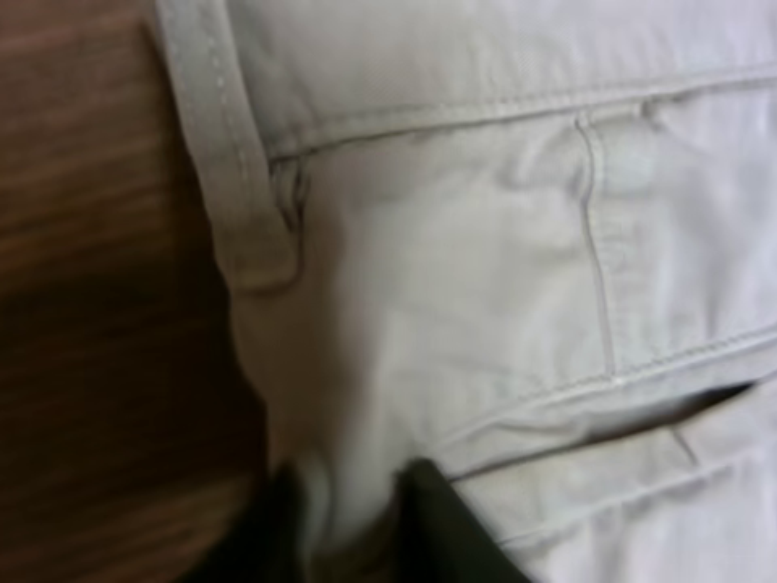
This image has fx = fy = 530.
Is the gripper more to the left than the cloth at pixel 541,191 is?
yep
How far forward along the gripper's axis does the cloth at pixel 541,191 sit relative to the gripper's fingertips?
about 3.7 cm
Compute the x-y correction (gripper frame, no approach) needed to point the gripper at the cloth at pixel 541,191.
right: 3.8 cm, up: 4.3 cm
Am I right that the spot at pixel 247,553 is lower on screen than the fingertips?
yep
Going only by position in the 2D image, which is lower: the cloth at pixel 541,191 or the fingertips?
the fingertips
